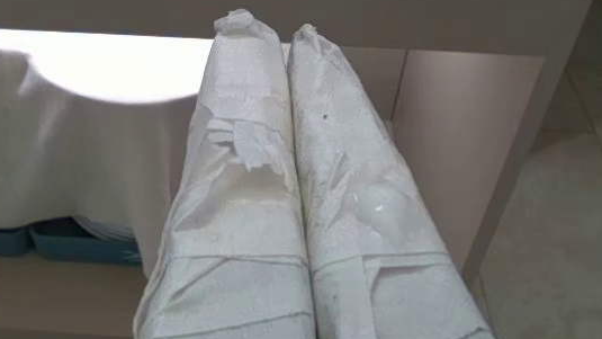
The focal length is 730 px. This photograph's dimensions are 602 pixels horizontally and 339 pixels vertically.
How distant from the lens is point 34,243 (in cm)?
80.5

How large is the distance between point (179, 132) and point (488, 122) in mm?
266

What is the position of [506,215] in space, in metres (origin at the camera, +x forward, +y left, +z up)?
(1.429, -0.380, -0.082)

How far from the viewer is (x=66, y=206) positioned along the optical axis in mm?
746

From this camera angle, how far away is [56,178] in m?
0.704

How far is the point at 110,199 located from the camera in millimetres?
721

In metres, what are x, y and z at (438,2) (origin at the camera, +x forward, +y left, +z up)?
(0.462, -0.085, 0.105)

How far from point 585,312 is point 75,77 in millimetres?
1013

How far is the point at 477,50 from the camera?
49.3 centimetres

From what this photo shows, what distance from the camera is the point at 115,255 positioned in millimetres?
802

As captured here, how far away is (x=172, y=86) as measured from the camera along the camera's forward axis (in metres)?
0.649

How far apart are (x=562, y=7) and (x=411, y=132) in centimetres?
43.0

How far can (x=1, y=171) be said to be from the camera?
0.703 metres

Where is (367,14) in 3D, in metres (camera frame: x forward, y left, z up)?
(0.467, -0.041, 0.100)

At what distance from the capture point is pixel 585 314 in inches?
51.87

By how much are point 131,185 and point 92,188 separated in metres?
0.055

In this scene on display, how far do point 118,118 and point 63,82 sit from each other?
0.198ft
